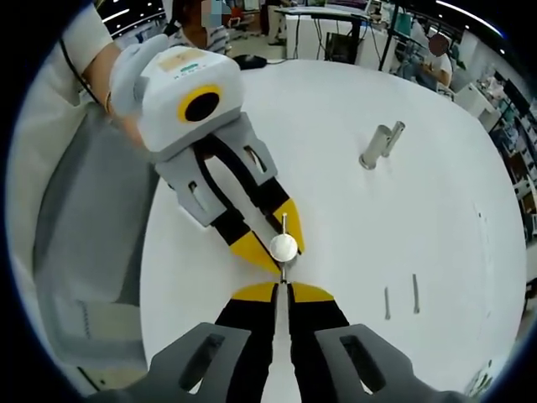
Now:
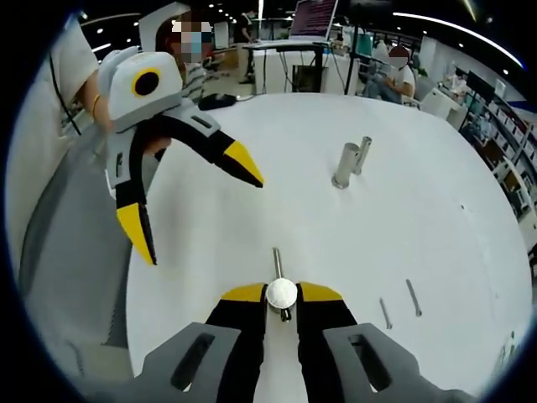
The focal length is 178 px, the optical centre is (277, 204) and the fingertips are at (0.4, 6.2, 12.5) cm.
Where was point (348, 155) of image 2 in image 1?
[380, 138]
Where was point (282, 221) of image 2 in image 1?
[304, 194]
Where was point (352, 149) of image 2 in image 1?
[385, 132]
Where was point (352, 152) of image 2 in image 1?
[384, 135]
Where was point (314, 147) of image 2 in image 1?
[345, 121]
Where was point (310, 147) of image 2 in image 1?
[341, 121]
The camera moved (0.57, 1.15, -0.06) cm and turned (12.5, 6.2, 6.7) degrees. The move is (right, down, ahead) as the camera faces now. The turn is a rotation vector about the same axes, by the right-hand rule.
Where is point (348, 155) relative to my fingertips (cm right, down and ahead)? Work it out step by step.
In image 1: (380, 138)
Lens distortion: too large to triangulate
Depth ~ 19.5 cm
Right of the camera ~ 8.5 cm
Down from the camera ~ -5.8 cm
Offset = (right, down, depth) - fingertips = (8.5, -5.8, 19.5) - (0.4, 6.2, 12.5) = (8.1, -12.0, 7.0) cm
Between the fingers? no
